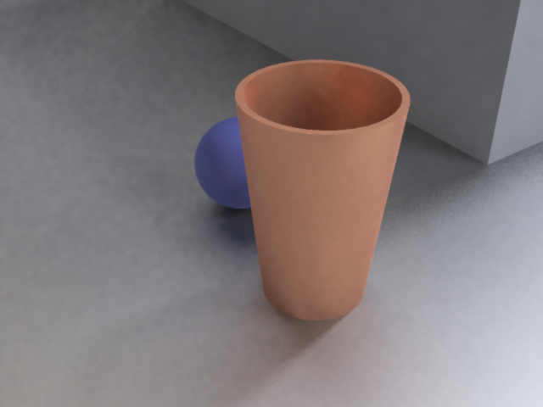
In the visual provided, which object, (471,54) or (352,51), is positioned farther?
(352,51)

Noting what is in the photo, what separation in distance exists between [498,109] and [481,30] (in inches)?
1.74

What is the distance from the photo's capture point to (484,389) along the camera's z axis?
266 mm

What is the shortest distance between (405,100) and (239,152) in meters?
0.103

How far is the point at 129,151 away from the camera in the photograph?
1.374 feet

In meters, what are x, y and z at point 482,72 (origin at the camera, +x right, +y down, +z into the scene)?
(0.117, -0.073, 0.387)

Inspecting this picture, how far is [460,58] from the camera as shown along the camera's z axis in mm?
397

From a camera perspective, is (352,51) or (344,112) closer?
(344,112)

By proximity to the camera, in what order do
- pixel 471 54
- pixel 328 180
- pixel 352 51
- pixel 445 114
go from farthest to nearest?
1. pixel 352 51
2. pixel 445 114
3. pixel 471 54
4. pixel 328 180

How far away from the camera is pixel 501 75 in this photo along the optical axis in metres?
0.377

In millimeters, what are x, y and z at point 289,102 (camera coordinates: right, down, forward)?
(8, -43, 294)

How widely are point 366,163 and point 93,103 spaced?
279 millimetres

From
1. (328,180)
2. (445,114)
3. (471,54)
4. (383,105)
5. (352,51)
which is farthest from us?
(352,51)

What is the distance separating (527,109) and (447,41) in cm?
6.1

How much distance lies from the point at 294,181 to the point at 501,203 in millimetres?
167

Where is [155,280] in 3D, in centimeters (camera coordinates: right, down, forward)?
(-5.3, 3.5, 31.9)

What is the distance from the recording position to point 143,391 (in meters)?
0.265

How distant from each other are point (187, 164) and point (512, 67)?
0.619 feet

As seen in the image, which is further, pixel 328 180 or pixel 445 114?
pixel 445 114

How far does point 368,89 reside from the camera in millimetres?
285

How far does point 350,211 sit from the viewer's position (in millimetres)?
261

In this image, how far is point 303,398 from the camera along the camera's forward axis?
262 millimetres

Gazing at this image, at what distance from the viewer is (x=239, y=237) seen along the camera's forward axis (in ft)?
1.137
